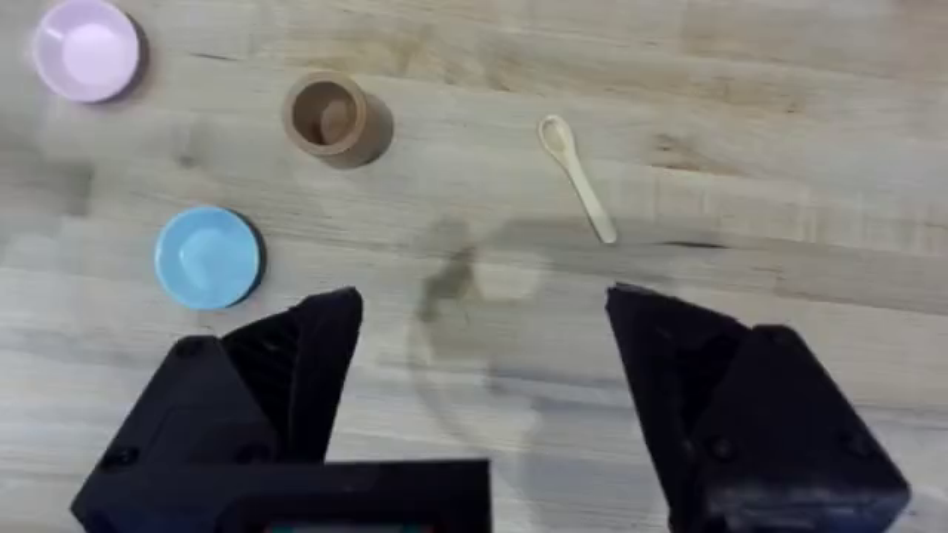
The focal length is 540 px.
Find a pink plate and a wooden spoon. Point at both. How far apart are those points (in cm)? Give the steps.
Pink plate: pixel (86, 36), depth ≈ 41.5 cm
Wooden spoon: pixel (554, 132), depth ≈ 42.7 cm
Difference in the image plane ≈ 36.8 cm
Depth difference = 42.7 − 41.5 = 1.2 cm
Total distance = √(difference in the image plane² + depth difference²) = √(36.8² + 1.2²) = 36.8 cm
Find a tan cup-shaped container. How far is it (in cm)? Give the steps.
Position in the image: (336, 119)
Opposite edges: (292, 88), (379, 154)
Span in pixels = √((379 − 292)² + (154 − 88)²) = 109 px
Physical span ≈ 7.6 cm
Distance = focal length × physical span ÷ span in pixels = 540 × 7.6 ÷ 109 = 37.7 cm
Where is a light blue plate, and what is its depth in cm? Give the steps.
Position in the image: (209, 246)
Opposite edges: (170, 221), (245, 296)
Span in pixels = √((245 − 170)² + (296 − 221)²) = 106 px
Physical span ≈ 8.0 cm
Distance = focal length × physical span ÷ span in pixels = 540 × 8.0 ÷ 106 = 40.8 cm
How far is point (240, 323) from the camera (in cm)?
42.6
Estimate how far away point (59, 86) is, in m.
0.410
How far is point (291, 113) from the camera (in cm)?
36.6
